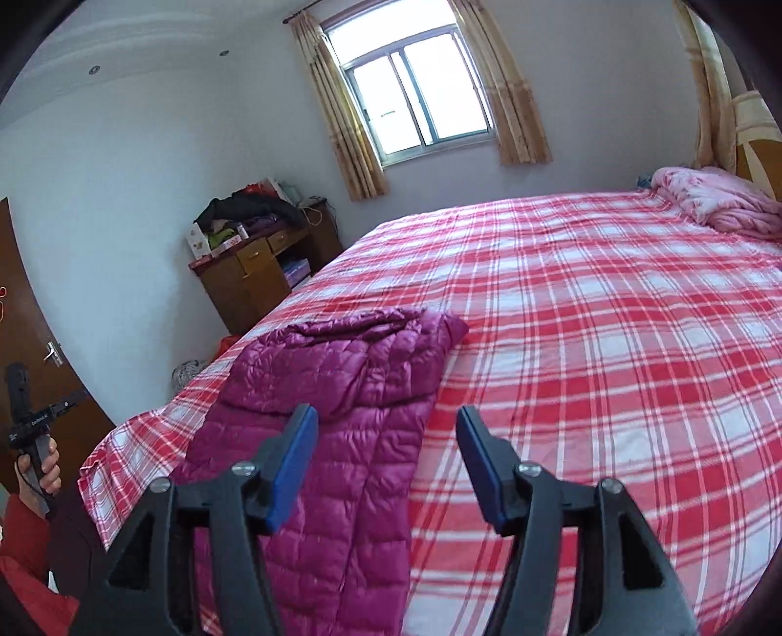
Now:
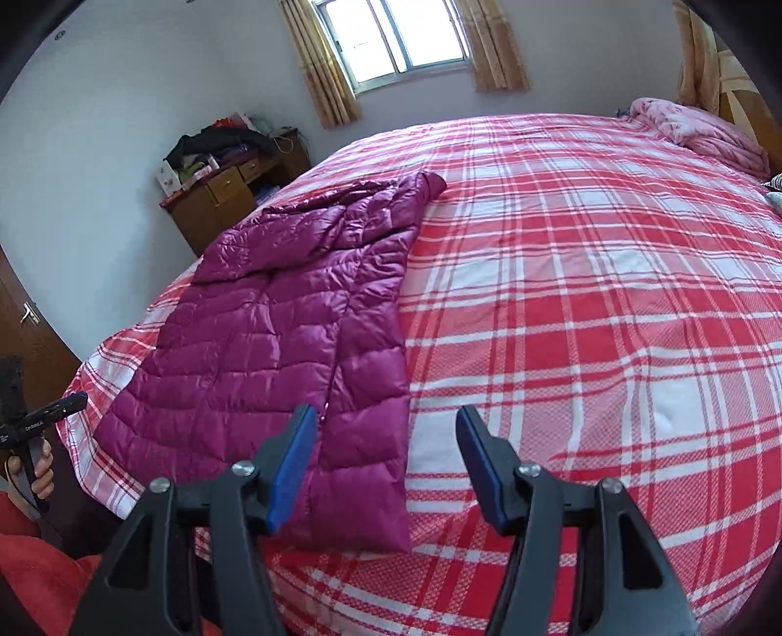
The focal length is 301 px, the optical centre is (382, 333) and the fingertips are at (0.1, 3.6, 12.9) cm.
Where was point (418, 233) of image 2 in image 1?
[435, 400]
